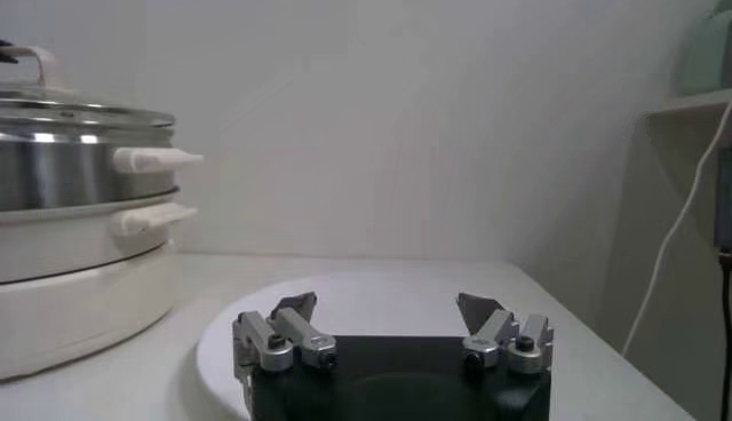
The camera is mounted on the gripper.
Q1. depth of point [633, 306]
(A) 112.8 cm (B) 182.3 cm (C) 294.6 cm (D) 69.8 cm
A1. D

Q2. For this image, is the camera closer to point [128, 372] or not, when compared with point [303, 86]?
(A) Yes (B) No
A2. A

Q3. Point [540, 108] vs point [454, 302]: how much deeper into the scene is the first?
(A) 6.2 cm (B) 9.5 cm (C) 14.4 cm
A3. C

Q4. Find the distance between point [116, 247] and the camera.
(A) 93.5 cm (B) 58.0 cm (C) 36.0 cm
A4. C

